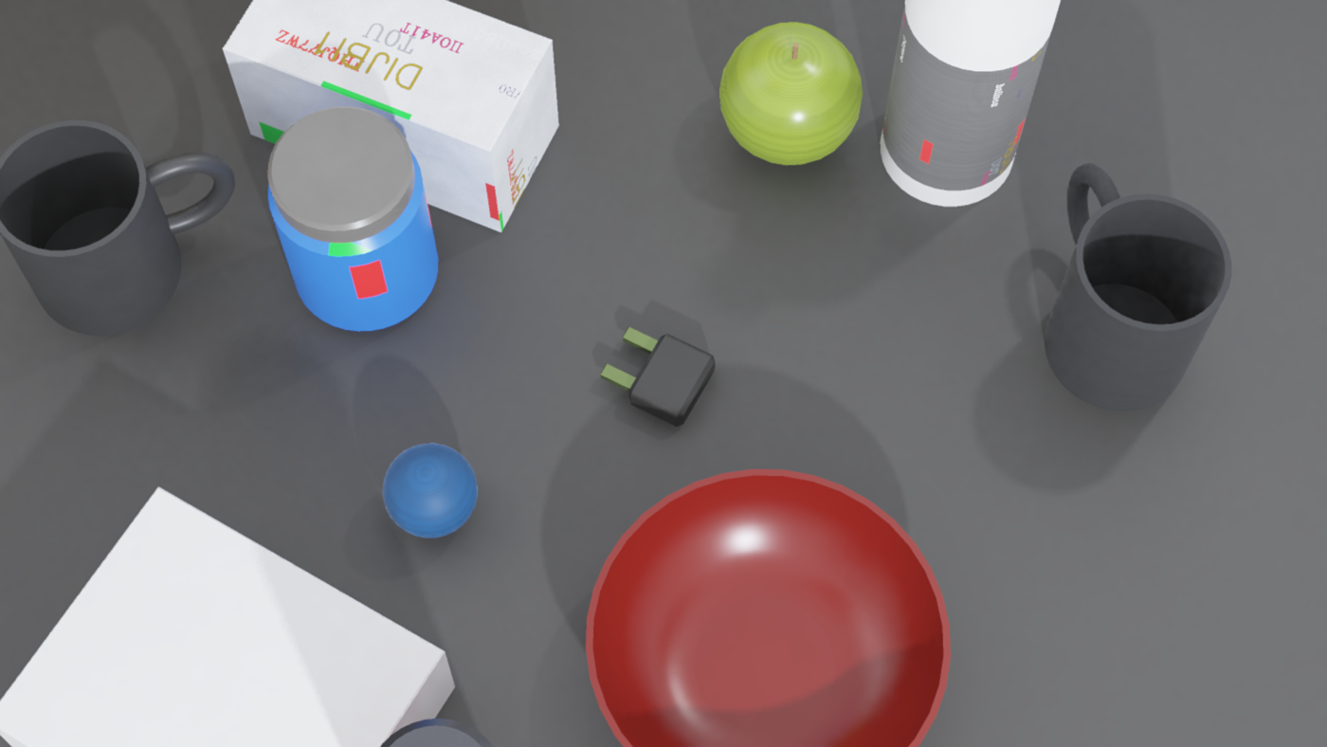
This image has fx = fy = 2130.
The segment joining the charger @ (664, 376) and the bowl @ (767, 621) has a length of 12.5 cm.
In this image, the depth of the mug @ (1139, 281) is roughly 102.5 cm.
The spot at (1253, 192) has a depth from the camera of 105.9 cm.
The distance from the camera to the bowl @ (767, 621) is 95.9 cm.
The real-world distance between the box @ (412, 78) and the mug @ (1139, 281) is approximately 35.9 cm.
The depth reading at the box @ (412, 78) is 99.4 cm.
